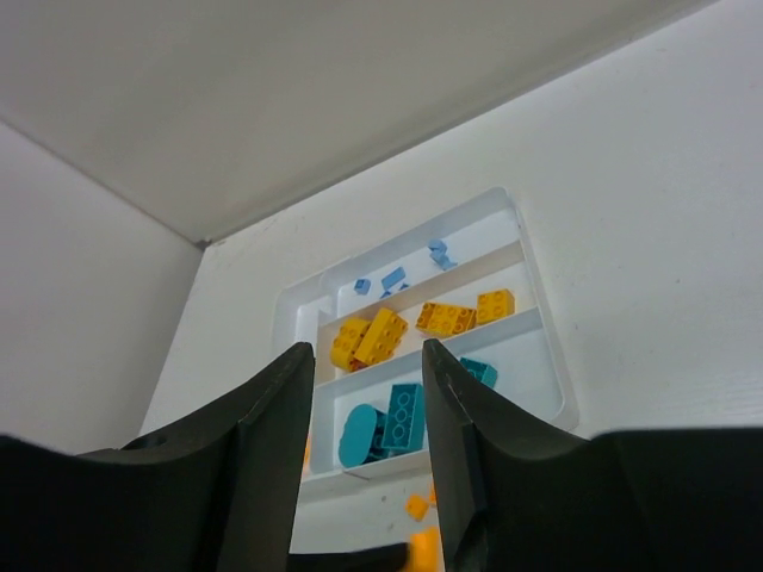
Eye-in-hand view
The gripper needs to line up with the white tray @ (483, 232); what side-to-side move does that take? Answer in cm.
11.9 centimeters to the right or so.
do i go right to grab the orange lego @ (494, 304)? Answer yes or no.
Yes.
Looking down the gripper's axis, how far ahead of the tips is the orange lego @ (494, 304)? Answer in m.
0.198 meters in the pointing direction.
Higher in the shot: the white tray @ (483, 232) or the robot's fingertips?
The white tray @ (483, 232) is higher in the shot.
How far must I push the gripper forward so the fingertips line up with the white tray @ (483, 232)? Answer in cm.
Estimated 30.8 centimeters.
